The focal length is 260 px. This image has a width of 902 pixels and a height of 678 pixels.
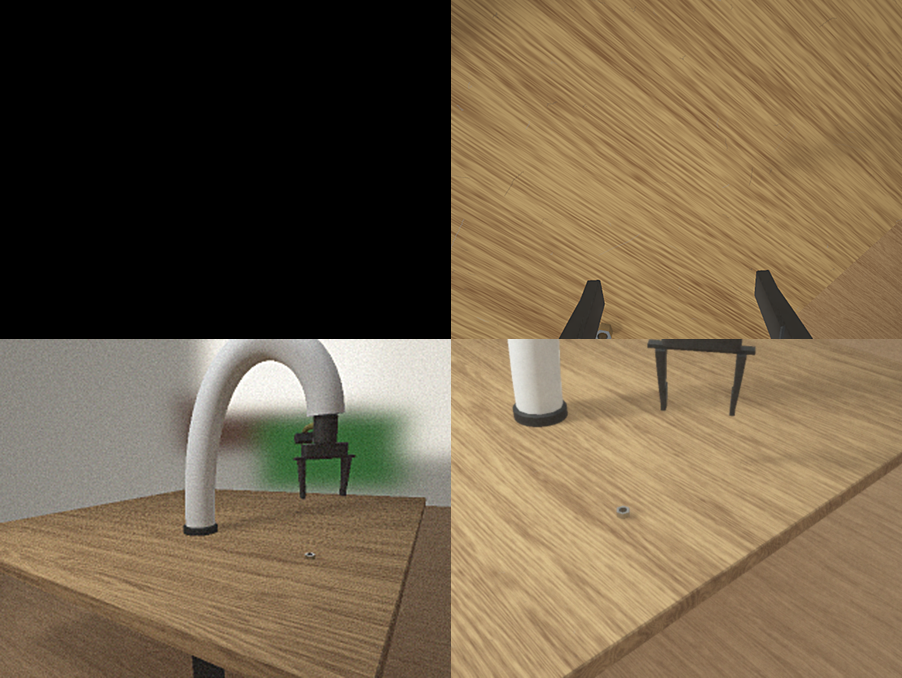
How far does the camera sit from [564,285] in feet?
0.837

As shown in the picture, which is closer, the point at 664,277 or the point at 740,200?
the point at 740,200

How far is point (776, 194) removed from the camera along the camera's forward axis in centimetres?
23.5

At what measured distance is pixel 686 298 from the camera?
0.265 metres

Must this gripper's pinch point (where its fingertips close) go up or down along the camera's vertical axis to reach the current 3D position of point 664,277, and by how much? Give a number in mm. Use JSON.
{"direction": "down", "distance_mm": 39}

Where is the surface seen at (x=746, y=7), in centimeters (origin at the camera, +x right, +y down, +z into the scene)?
(5.1, -11.8, 19.0)

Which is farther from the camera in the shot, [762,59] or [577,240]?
[577,240]

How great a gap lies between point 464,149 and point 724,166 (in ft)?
0.709

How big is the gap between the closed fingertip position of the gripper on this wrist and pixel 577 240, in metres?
0.133

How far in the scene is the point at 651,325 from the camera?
0.898 feet

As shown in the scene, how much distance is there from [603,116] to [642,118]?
0.031m

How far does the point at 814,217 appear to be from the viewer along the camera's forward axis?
0.243 meters

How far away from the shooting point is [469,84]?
0.652ft

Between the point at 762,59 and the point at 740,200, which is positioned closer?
the point at 762,59

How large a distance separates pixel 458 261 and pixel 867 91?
39.0 cm

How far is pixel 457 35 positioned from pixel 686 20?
16.7cm

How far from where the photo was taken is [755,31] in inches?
7.68

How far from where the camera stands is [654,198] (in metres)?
0.232

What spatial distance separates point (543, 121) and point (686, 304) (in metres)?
0.220

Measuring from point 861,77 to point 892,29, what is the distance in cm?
3.8

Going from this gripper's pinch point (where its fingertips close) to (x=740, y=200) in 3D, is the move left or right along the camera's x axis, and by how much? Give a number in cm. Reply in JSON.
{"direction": "right", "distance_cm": 5.6}

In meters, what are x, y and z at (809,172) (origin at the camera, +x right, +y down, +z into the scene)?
(0.117, 0.002, 0.230)

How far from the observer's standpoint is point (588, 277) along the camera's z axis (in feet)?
0.831

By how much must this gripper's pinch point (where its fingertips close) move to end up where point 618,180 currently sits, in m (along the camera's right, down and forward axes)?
(-0.051, -0.057, 0.078)

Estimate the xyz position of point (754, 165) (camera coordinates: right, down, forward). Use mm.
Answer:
(68, -4, 226)
